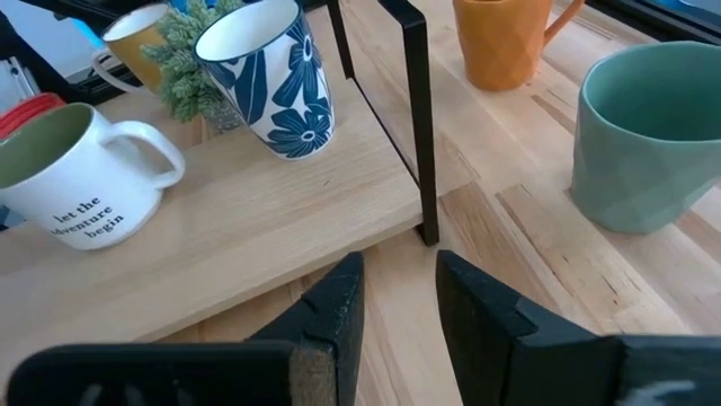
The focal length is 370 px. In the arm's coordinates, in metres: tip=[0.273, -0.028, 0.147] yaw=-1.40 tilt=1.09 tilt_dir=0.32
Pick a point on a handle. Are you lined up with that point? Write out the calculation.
Handle: at (136, 130)
Where the gripper would land if lowered vertically: (454, 392)
Gap right in the picture: about -0.205 m
Gap up in the picture: about 0.167 m
Picture right, in the arm's axes = (cos(yaw), sin(yaw)) = (cos(-1.40), sin(-1.40)) = (0.170, -0.985)
Picture up, in the arm's axes = (-sin(yaw), cos(yaw)) = (0.985, 0.170)
Move = gap right * picture right + gap up * picture up = -0.205 * (0.170, -0.985) + 0.167 * (0.985, 0.170) = (0.130, 0.230) m
New position = tip + move = (0.273, -0.028) + (0.130, 0.230) = (0.403, 0.202) m
Distance to move = sqrt(0.130^2 + 0.230^2) = 0.264 m
Lined up (within 0.02 m)? 0.264 >= 0.02, so no
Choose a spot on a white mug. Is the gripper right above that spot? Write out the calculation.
White mug: at (81, 184)
Where the gripper would land if lowered vertically: (454, 392)
Gap right in the picture: about -0.244 m
Gap up in the picture: about 0.128 m
Picture right, in the arm's axes = (cos(yaw), sin(yaw)) = (cos(-1.40), sin(-1.40)) = (0.170, -0.985)
Picture up, in the arm's axes = (-sin(yaw), cos(yaw)) = (0.985, 0.170)
Move = gap right * picture right + gap up * picture up = -0.244 * (0.170, -0.985) + 0.128 * (0.985, 0.170) = (0.085, 0.262) m
New position = tip + move = (0.273, -0.028) + (0.085, 0.262) = (0.358, 0.234) m
Distance to move = sqrt(0.085^2 + 0.262^2) = 0.275 m
Lined up (within 0.02 m)? 0.275 >= 0.02, so no
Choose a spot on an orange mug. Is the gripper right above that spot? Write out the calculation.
Orange mug: at (504, 35)
Where the gripper would land if lowered vertically: (454, 392)
Gap right in the picture: about 0.091 m
Gap up in the picture: about 0.267 m
Picture right, in the arm's axes = (cos(yaw), sin(yaw)) = (cos(-1.40), sin(-1.40)) = (0.170, -0.985)
Picture up, in the arm's axes = (-sin(yaw), cos(yaw)) = (0.985, 0.170)
Move = gap right * picture right + gap up * picture up = 0.091 * (0.170, -0.985) + 0.267 * (0.985, 0.170) = (0.278, -0.044) m
New position = tip + move = (0.273, -0.028) + (0.278, -0.044) = (0.551, -0.072) m
Distance to move = sqrt(0.278^2 + (-0.044)^2) = 0.281 m
Lined up (within 0.02 m)? 0.281 >= 0.02, so no
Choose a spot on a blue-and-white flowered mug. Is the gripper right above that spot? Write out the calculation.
Blue-and-white flowered mug: at (256, 51)
Where the gripper would land if lowered vertically: (454, 392)
Gap right in the picture: about -0.086 m
Gap up in the picture: about 0.171 m
Picture right, in the arm's axes = (cos(yaw), sin(yaw)) = (cos(-1.40), sin(-1.40)) = (0.170, -0.985)
Picture up, in the arm's axes = (-sin(yaw), cos(yaw)) = (0.985, 0.170)
Move = gap right * picture right + gap up * picture up = -0.086 * (0.170, -0.985) + 0.171 * (0.985, 0.170) = (0.154, 0.114) m
New position = tip + move = (0.273, -0.028) + (0.154, 0.114) = (0.427, 0.086) m
Distance to move = sqrt(0.154^2 + 0.114^2) = 0.192 m
Lined up (within 0.02 m)? 0.192 >= 0.02, so no
